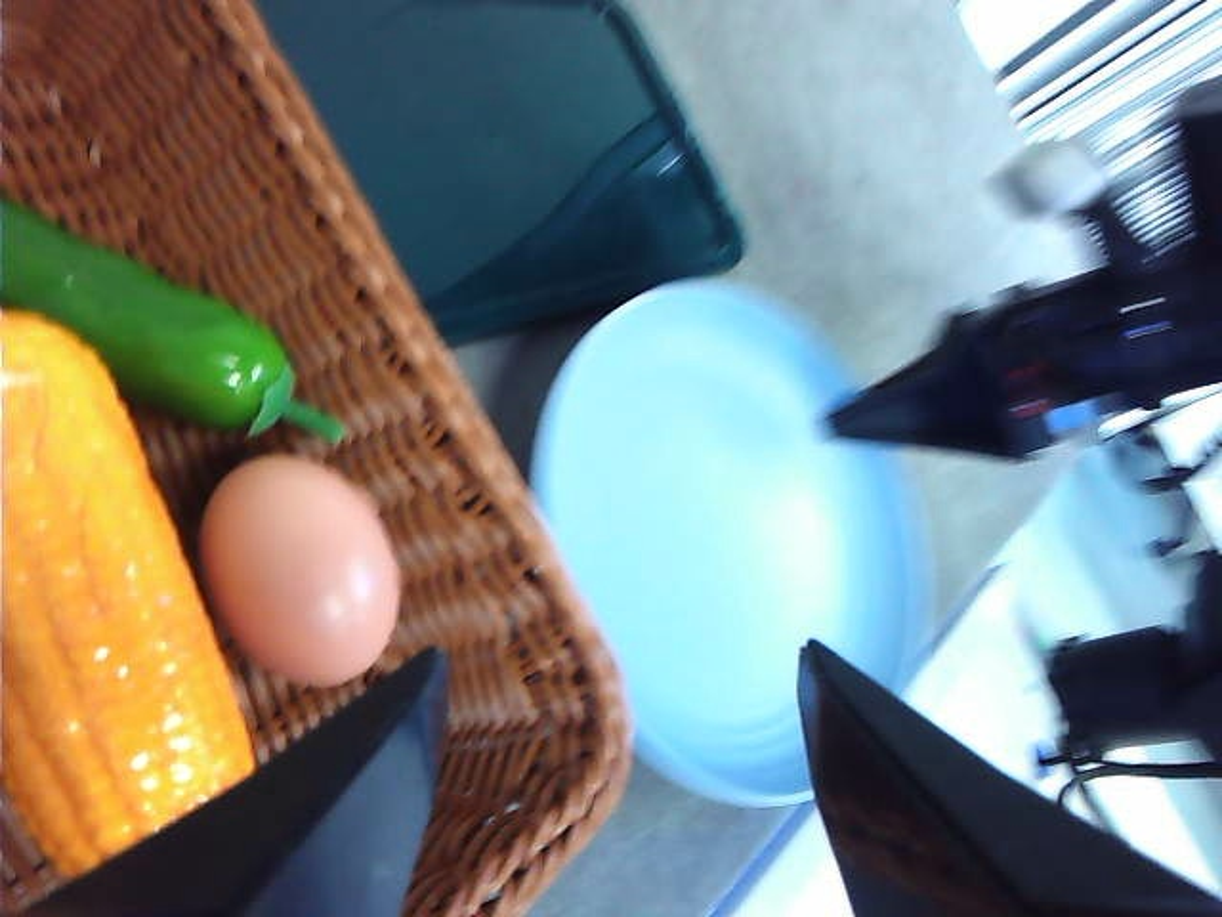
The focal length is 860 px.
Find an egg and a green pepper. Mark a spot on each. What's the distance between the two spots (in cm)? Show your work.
Egg: at (298, 564), depth ~ 20.6 cm
Green pepper: at (184, 354), depth ~ 21.1 cm
Gap in the image plane ~ 5.8 cm
Depth gap = 21.1 - 20.6 = 0.5 cm
Straight-line distance = sqrt(gap in the image plane**2 + depth gap**2) = sqrt(5.8**2 + 0.5**2) = 5.8 cm
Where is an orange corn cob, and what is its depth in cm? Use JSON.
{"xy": [125, 734], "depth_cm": 17.0}
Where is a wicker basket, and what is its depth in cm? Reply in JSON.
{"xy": [159, 125], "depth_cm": 24.5}
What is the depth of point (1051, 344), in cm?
32.9
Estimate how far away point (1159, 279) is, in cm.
30.5
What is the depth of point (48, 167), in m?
0.243
